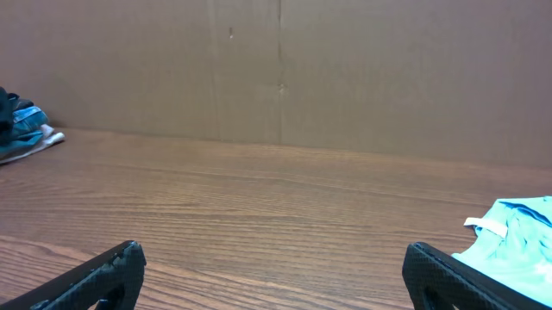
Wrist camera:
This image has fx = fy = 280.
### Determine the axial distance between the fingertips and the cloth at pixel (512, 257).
~7.1 inches.

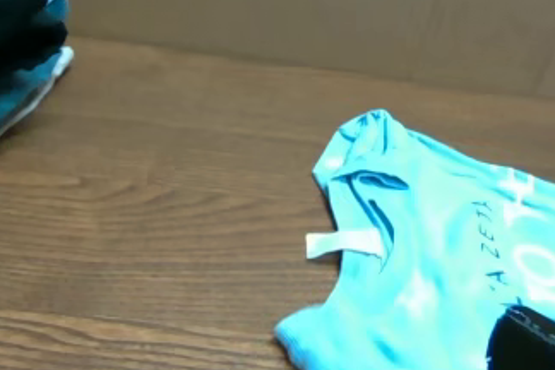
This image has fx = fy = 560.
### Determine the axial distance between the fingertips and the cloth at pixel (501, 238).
~9.7 inches.

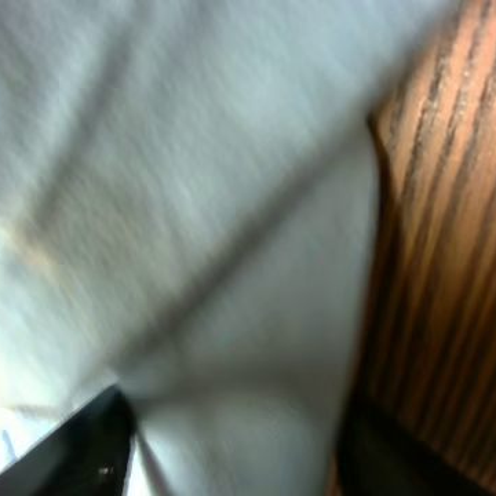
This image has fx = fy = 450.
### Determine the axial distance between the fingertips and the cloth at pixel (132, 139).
~1.0 inches.

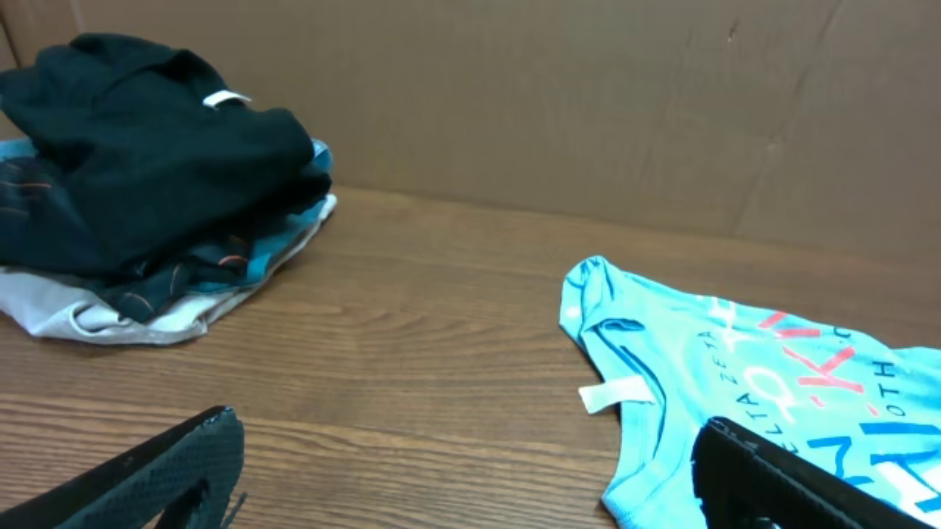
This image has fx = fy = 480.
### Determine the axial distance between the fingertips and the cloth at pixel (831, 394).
~8.9 inches.

